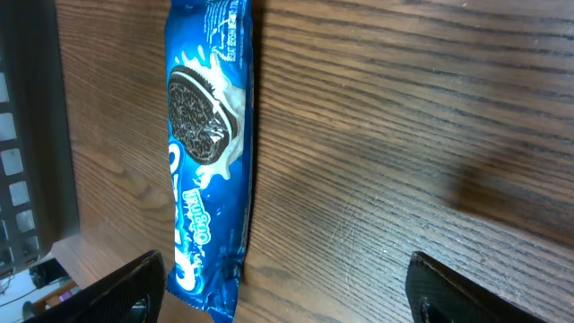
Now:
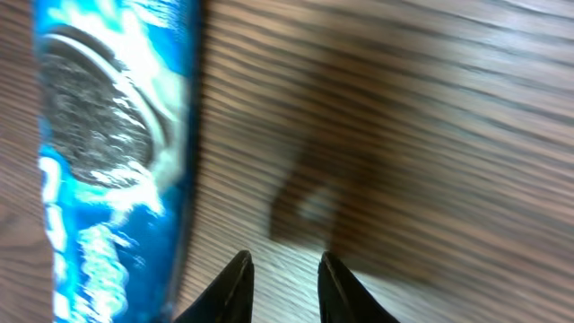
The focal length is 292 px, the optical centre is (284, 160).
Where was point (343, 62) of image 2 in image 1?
[348, 72]
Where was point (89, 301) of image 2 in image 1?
[191, 235]
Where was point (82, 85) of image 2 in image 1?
[190, 100]
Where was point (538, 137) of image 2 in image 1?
[492, 120]
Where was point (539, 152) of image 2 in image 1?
[494, 131]
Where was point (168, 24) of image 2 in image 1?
[235, 59]
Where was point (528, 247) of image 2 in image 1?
[494, 207]
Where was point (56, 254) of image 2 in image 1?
[175, 205]
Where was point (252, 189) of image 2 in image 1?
[294, 165]
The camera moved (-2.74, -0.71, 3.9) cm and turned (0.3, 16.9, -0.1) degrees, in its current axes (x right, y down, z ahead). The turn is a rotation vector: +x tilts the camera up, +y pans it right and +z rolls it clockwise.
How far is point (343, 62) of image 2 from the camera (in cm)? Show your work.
In image 1: (348, 72)
Lens distortion: small
Without the rotation = (348, 72) rotated by (-0.3, -16.9, 0.1) degrees = (261, 75)
Parallax in x = 261 − 343 = -82 px
Pixels from centre = 261 − 284 = -23 px
Depth = (focal length × move right − pixels from centre × move ahead) ÷ parallax = (292 × (-2.74) − (-23) × 3.9) ÷ (-82) = (-800.08 − (-89.7)) ÷ (-82) = -710.38 ÷ (-82) = 8.7 cm
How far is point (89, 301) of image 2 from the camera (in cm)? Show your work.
In image 1: (191, 235)
Lens distortion: small
Without the rotation = (191, 235) rotated by (-0.3, -16.9, 0.1) degrees = (82, 248)
Parallax in y = 248 − 301 = -53 px
Pixels from centre = 248 − 160 = 88 px
Depth = (focal length × move down − pixels from centre × move ahead) ÷ parallax = (292 × (-0.71) − 88 × 3.9) ÷ (-53) = (-207.32 − 343.2) ÷ (-53) = -550.52 ÷ (-53) = 10.4 cm
